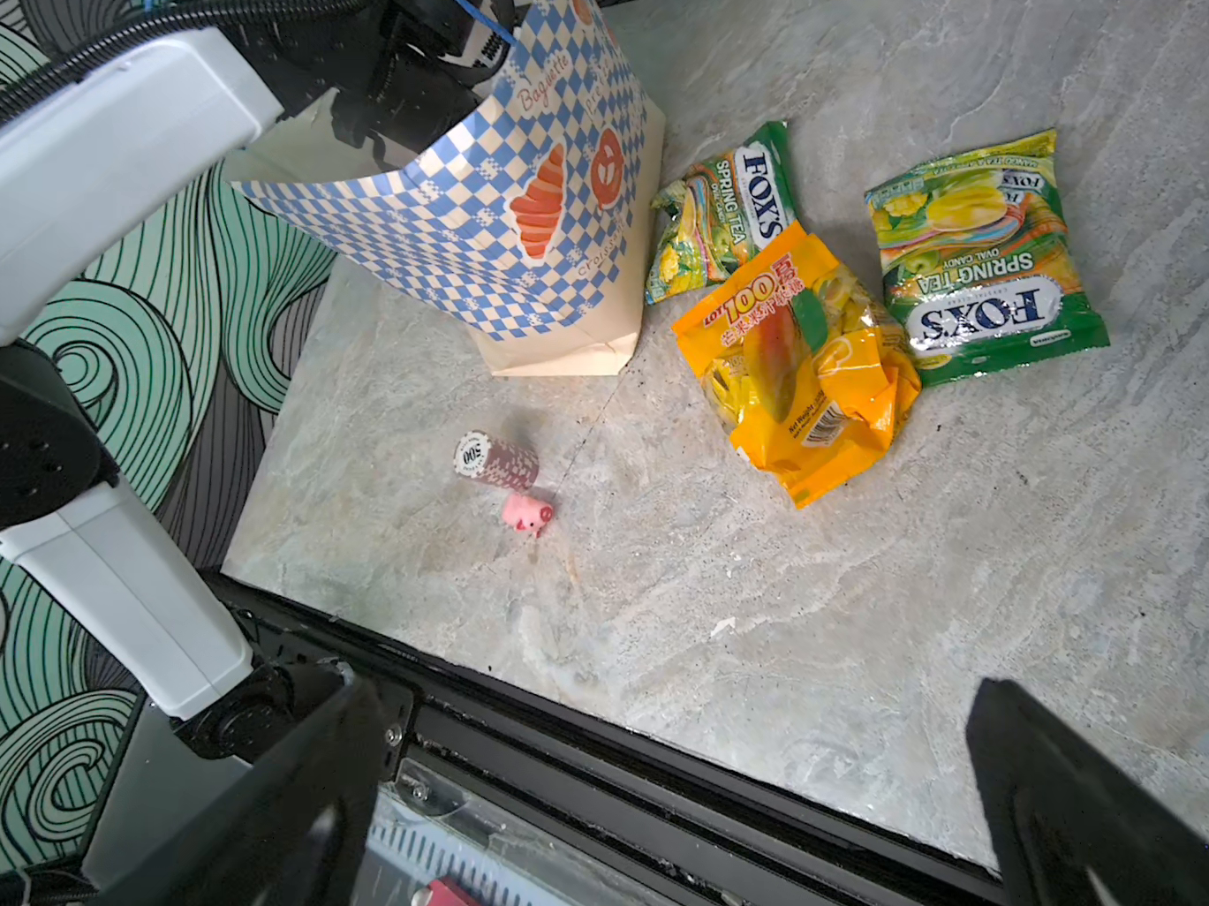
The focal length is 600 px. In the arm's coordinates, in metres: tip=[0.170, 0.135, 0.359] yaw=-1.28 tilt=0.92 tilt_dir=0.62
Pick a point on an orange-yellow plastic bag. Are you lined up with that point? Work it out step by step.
Orange-yellow plastic bag: at (794, 347)
Going straight down, the gripper lands at: (878, 651)
Error right in the image: about -0.026 m
Error up in the image: about 0.184 m
Image right, in the arm's axes = (cos(yaw), sin(yaw)) = (cos(-1.28), sin(-1.28)) = (0.287, -0.958)
Image up, in the arm's axes = (-sin(yaw), cos(yaw)) = (0.958, 0.287)
Move = error right * image right + error up * image up = -0.026 * (0.287, -0.958) + 0.184 * (0.958, 0.287) = (0.169, 0.078) m
Goal = tip + move = (0.170, 0.135) + (0.169, 0.078) = (0.339, 0.213) m
Distance to move = sqrt(0.169^2 + 0.078^2) = 0.186 m
Lined up (within 0.02 m)? 0.186 >= 0.02, so no
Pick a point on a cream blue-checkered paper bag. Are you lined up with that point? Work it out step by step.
Cream blue-checkered paper bag: at (505, 230)
Going straight down, the gripper lands at: (878, 651)
Error right in the image: about -0.184 m
Error up in the image: about 0.238 m
Image right, in the arm's axes = (cos(yaw), sin(yaw)) = (cos(-1.28), sin(-1.28)) = (0.287, -0.958)
Image up, in the arm's axes = (-sin(yaw), cos(yaw)) = (0.958, 0.287)
Move = error right * image right + error up * image up = -0.184 * (0.287, -0.958) + 0.238 * (0.958, 0.287) = (0.175, 0.245) m
Goal = tip + move = (0.170, 0.135) + (0.175, 0.245) = (0.345, 0.380) m
Distance to move = sqrt(0.175^2 + 0.245^2) = 0.301 m
Lined up (within 0.02 m)? 0.301 >= 0.02, so no
